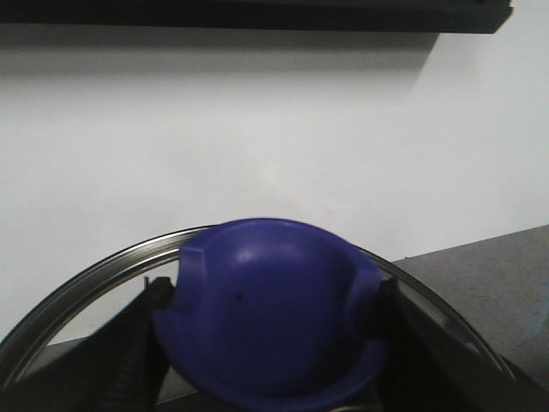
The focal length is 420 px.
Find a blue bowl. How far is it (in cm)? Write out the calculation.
Pixel: (266, 321)
Edges: (154, 315), (375, 315)
Span in the image = 375 - 154 = 221 px
Actual span ≈ 5.2 cm
Depth = focal length * actual span / span in the image = 420 * 5.2 / 221 = 9.9 cm
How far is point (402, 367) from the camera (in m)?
0.107
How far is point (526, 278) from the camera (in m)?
0.571
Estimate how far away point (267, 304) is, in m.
0.112
